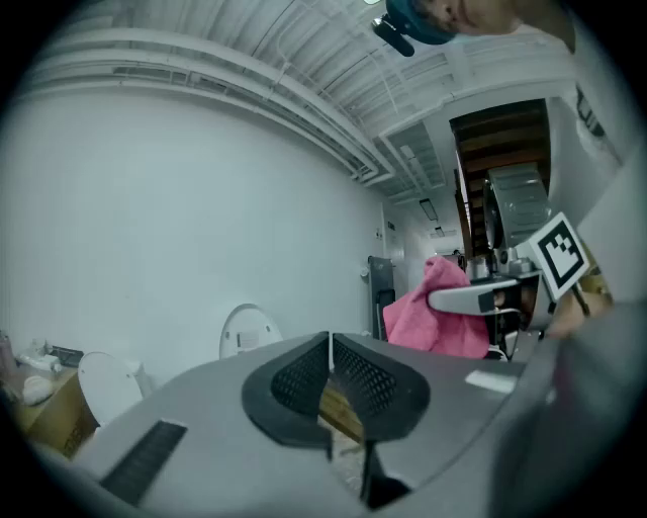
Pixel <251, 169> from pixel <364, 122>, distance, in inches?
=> 57.4
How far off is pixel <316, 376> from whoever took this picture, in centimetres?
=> 8.2
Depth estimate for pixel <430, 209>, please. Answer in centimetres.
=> 287.7
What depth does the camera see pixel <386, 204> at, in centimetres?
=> 269.8
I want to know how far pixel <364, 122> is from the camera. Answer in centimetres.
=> 145.8
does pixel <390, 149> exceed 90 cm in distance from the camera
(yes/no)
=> Yes.
